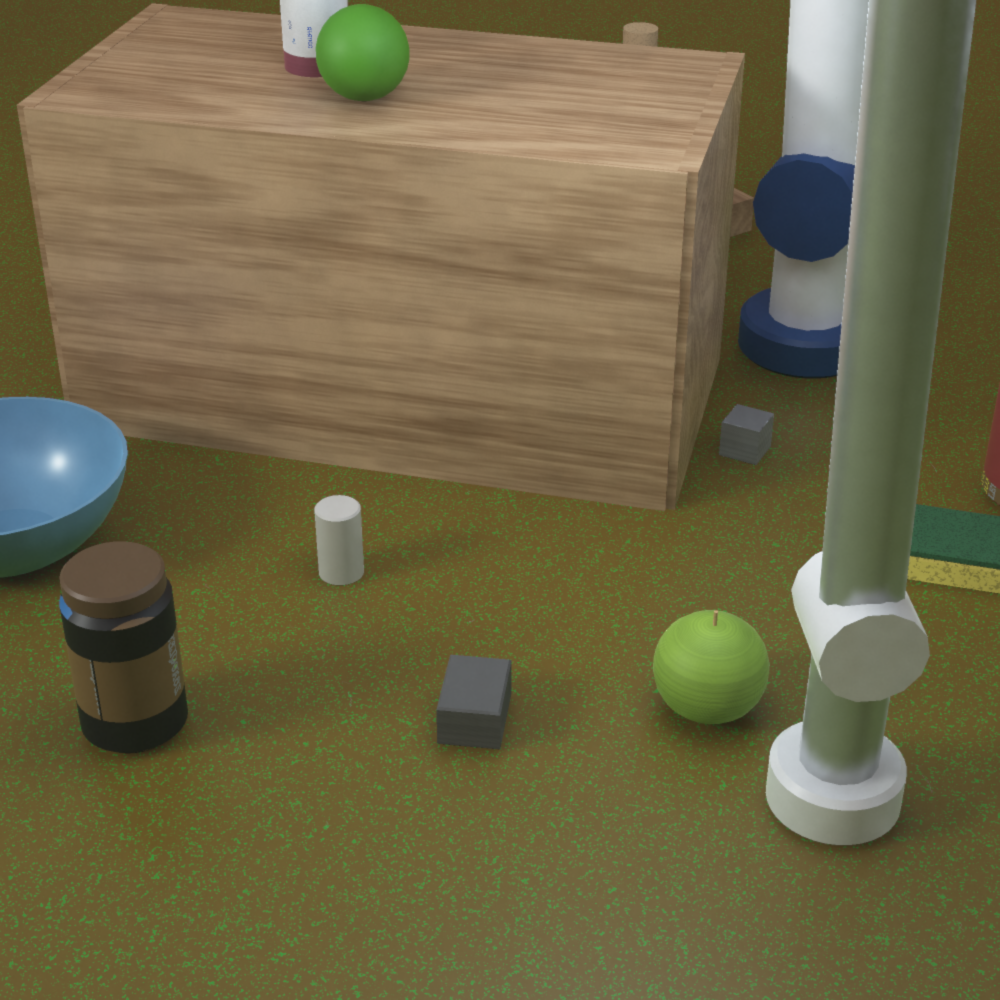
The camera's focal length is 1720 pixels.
- What's the 3D distance the block located at 746,434 to the ball located at 362,52?
- The distance is about 0.41 m.
- From this vantage point, how far off is the ball located at 362,52?
- 1.19 m, roughly.
- Give an estimate of the distance between the cylinder located at 339,540 and pixel 109,531.
- 0.19 m or so.
- In terms of distance to the camera, which is greater: pixel 98,31 or the block located at 746,434?
- Pixel 98,31, by depth.
